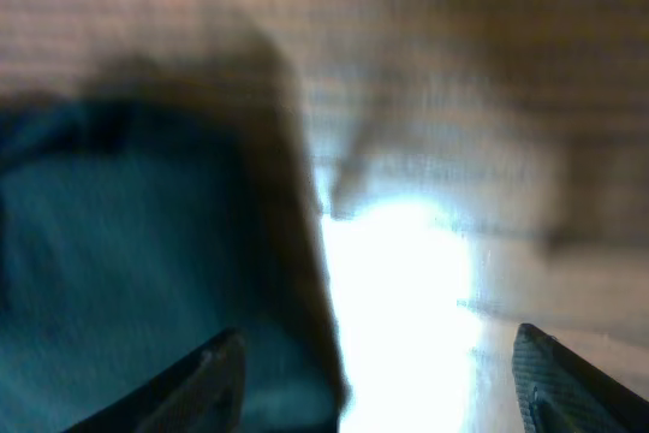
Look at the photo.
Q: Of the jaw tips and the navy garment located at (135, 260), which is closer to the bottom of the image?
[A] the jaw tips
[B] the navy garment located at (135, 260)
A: A
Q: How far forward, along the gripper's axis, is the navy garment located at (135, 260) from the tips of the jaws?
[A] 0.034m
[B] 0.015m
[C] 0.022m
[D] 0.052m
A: A
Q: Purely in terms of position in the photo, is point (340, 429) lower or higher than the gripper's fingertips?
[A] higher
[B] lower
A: B
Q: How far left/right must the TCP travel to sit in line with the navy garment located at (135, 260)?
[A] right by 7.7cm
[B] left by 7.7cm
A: B
